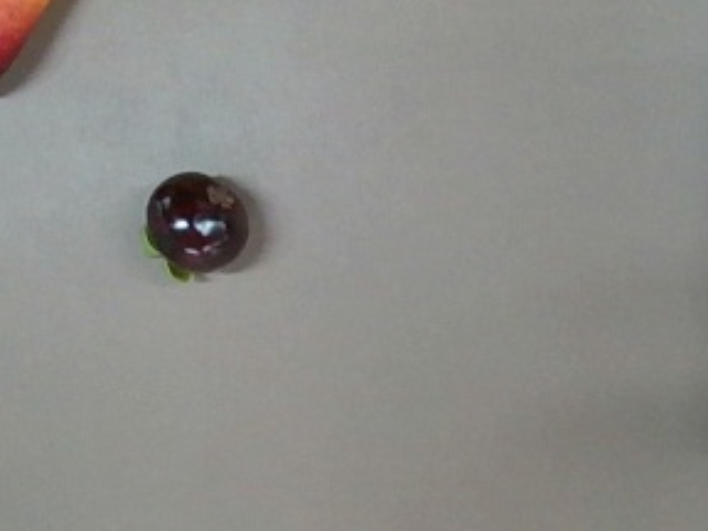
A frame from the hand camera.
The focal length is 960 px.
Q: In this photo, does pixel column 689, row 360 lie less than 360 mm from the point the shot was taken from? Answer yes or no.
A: no
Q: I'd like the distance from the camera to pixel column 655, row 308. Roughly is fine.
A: Along the camera's viewing axis, pixel column 655, row 308 is 586 mm out.
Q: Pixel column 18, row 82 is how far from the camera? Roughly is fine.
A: Pixel column 18, row 82 has a depth from the camera of 616 mm.
